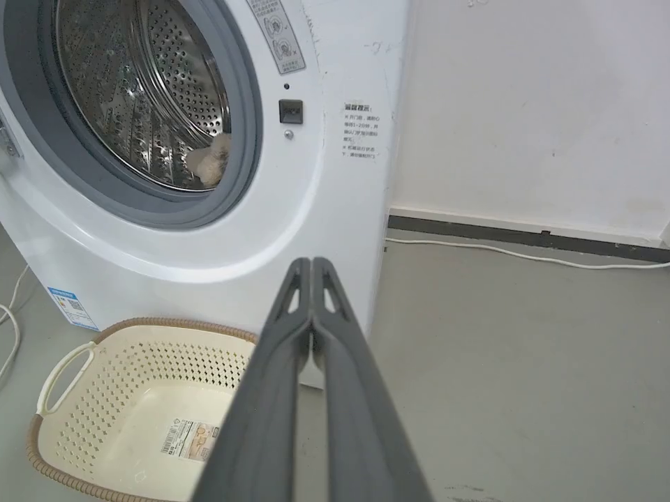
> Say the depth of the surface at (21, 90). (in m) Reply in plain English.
0.365 m or so.
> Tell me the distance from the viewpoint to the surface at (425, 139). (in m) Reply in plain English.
Approximately 0.822 m.
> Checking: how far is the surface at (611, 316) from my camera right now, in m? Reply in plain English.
The depth is 0.758 m.
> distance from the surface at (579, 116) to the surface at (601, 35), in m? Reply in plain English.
That's roughly 0.150 m.
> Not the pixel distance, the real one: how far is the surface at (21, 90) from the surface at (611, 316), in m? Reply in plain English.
Roughly 1.087 m in a straight line.
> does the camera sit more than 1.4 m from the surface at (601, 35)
No
